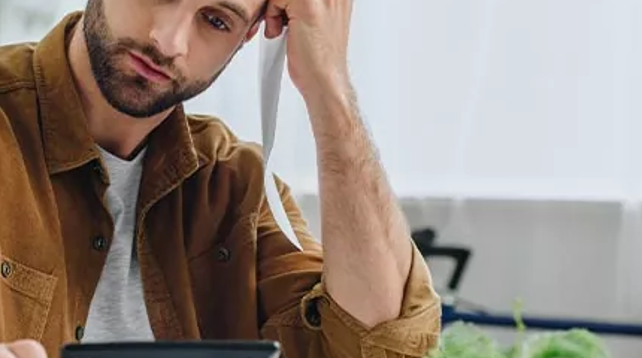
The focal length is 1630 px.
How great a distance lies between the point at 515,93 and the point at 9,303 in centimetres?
227

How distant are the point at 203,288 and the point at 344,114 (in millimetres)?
269

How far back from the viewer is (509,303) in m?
3.84

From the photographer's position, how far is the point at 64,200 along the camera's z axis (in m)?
1.77

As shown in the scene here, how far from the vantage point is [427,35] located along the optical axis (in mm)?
3960

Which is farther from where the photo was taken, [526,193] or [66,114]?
[526,193]

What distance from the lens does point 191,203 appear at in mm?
1924

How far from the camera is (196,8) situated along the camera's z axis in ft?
5.78

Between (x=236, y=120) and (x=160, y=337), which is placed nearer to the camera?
(x=160, y=337)

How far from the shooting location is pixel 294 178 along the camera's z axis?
14.1 ft

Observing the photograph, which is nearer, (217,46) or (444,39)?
(217,46)

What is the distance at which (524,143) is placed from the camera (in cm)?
378

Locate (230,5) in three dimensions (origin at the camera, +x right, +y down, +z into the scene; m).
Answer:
(-0.10, -0.19, 1.79)

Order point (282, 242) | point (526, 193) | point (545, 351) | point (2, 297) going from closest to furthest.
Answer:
point (545, 351), point (2, 297), point (282, 242), point (526, 193)

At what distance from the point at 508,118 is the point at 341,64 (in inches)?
76.8

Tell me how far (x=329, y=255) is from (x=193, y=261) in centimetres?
19

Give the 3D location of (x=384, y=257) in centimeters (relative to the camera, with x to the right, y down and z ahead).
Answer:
(7, 9, 181)

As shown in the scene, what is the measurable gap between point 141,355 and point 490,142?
9.01 ft

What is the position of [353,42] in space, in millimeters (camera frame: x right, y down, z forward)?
(80, -342, 4086)

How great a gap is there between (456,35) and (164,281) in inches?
85.1

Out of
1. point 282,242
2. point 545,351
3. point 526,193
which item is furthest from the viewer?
point 526,193

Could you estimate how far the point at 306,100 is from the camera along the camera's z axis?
190cm

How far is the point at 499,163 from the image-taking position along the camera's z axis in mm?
3830
